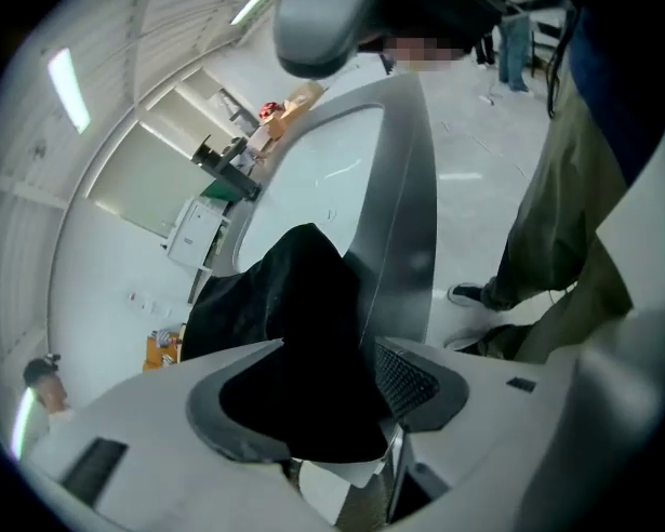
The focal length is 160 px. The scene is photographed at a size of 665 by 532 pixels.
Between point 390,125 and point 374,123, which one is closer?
point 390,125

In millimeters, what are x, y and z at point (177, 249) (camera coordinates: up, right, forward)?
(255, -2435, 1988)

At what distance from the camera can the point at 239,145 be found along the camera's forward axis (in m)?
0.255

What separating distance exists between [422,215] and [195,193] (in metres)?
3.872

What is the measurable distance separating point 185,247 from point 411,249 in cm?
313.9

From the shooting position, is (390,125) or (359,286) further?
(390,125)

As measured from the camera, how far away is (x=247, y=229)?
368 millimetres

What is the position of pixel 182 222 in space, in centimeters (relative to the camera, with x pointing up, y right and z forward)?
(68.6, -237.6, 198.3)

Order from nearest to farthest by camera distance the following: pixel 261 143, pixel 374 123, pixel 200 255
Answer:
pixel 374 123, pixel 200 255, pixel 261 143

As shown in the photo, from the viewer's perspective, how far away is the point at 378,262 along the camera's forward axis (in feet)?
0.350

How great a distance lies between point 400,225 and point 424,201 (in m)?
0.030

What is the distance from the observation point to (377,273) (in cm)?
10.5

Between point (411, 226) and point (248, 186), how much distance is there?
0.428m

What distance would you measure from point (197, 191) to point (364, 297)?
12.712 feet

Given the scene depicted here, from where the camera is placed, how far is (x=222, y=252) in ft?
1.272

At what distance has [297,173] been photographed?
14.70 inches

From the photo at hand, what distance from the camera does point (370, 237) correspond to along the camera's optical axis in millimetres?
114

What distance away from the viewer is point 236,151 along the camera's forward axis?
0.261 m

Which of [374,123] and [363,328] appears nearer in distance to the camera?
[363,328]

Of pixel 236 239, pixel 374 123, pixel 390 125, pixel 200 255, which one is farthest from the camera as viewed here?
pixel 200 255

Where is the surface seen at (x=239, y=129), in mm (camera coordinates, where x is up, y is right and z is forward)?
(3182, -2154, 2794)

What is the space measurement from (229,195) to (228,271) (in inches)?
120.16

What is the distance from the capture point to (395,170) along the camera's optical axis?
12.1cm
